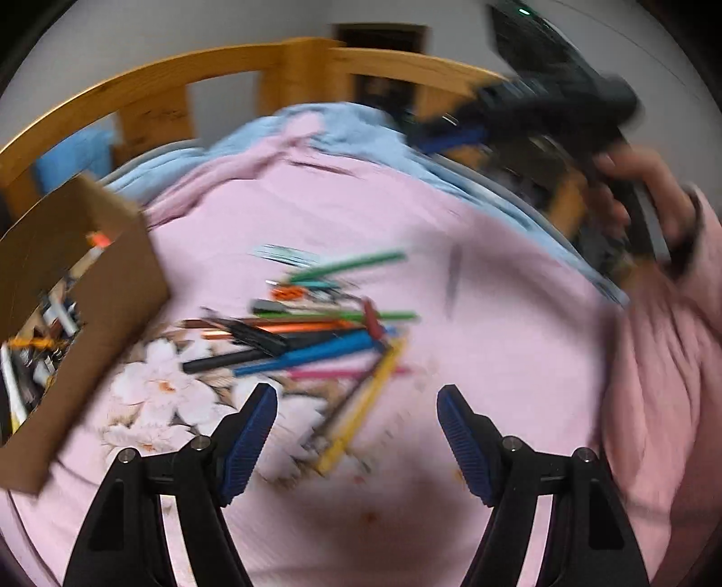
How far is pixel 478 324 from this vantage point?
239mm

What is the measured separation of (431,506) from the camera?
0.143 metres

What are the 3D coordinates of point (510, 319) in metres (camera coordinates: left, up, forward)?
(-0.153, -0.008, 0.245)

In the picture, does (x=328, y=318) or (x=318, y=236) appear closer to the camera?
(x=328, y=318)

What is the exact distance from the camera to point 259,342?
0.662ft

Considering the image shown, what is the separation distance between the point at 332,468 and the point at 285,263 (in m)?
0.191

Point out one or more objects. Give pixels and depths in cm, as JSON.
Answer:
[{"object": "pink bedspread", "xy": [497, 361], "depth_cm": 21.6}]

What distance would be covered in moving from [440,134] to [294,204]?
23.0 centimetres

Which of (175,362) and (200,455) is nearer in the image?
(200,455)

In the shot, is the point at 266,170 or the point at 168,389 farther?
the point at 266,170

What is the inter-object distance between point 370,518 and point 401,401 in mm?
88

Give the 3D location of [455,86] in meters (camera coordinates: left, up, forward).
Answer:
(-0.151, 0.339, 0.295)

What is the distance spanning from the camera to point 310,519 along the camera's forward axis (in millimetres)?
132

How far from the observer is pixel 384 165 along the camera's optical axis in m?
0.395

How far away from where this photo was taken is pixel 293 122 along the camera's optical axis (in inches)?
15.13

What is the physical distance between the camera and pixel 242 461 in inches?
2.94

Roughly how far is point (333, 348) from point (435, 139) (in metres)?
0.169

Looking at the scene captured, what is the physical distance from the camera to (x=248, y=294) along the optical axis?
0.238 metres
